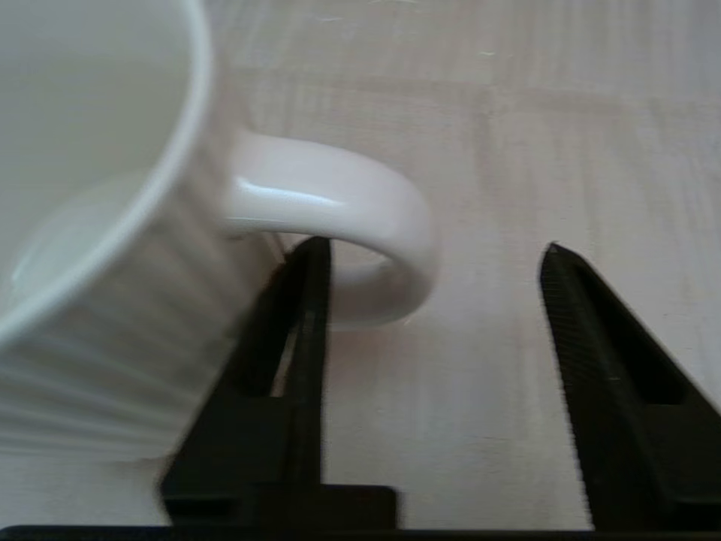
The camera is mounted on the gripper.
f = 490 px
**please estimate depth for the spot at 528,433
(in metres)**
Roughly 0.133 metres

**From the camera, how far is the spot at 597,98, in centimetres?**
Roughly 17.8 centimetres

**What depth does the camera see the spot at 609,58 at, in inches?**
Roughly 7.3 inches

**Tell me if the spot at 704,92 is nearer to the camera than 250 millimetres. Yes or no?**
Yes

